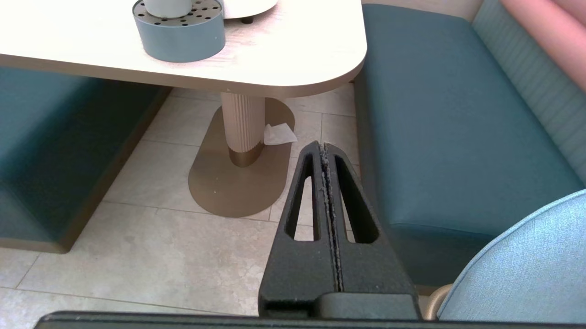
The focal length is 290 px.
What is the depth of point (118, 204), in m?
1.04
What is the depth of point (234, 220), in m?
1.04
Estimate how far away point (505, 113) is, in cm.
84.9
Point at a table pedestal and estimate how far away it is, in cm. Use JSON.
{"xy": [241, 166], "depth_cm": 118.5}
